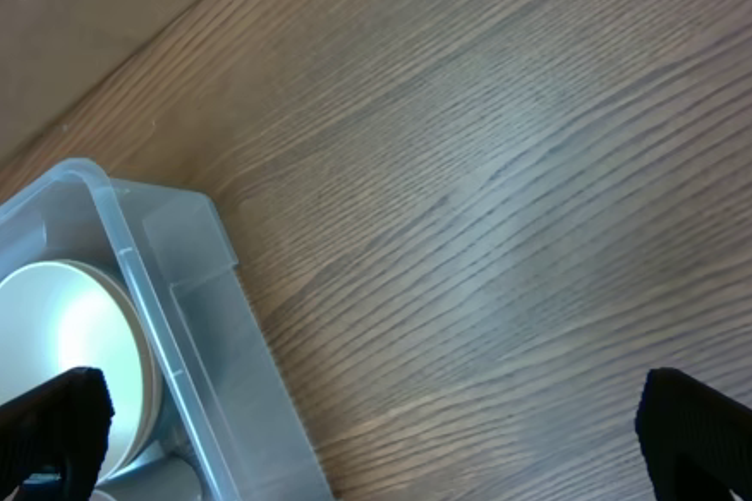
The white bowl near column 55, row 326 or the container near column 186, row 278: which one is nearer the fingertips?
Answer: The container.
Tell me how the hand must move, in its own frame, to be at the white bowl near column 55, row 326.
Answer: 251 mm left, 208 mm down, 287 mm forward.
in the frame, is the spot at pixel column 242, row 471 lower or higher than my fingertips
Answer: Lower.
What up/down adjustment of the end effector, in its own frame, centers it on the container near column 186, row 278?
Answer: 159 mm down.
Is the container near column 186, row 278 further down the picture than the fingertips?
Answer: No.
